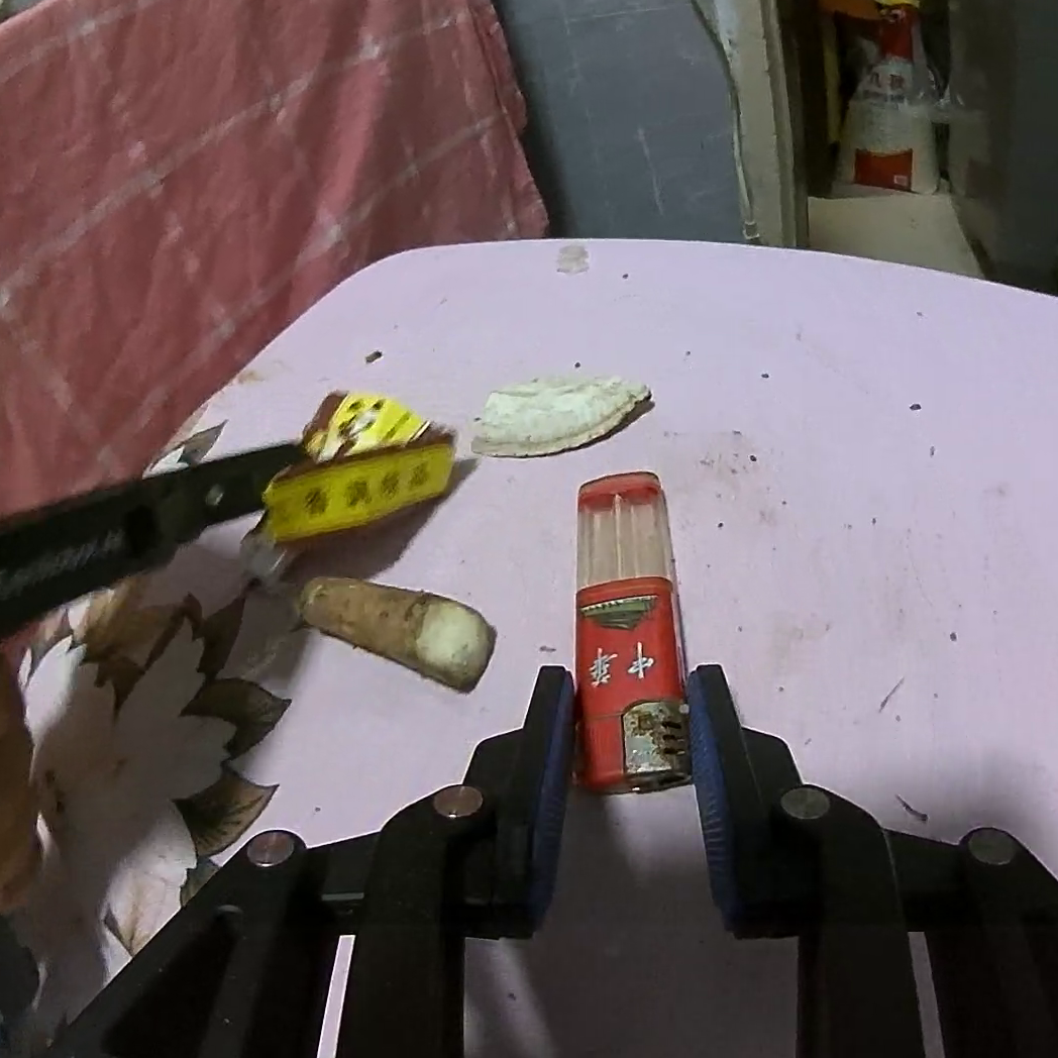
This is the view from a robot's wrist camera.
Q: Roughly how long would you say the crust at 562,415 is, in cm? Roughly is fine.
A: Best guess, 6 centimeters.
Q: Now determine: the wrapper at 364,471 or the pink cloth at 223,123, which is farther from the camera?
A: I think the pink cloth.
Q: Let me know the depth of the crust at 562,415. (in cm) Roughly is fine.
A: Roughly 19 centimeters.
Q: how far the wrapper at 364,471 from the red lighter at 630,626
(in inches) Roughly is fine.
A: Straight line: 3 inches.
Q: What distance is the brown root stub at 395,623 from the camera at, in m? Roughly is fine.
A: 0.14 meters.
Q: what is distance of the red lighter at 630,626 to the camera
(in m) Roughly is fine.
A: Around 0.13 meters.
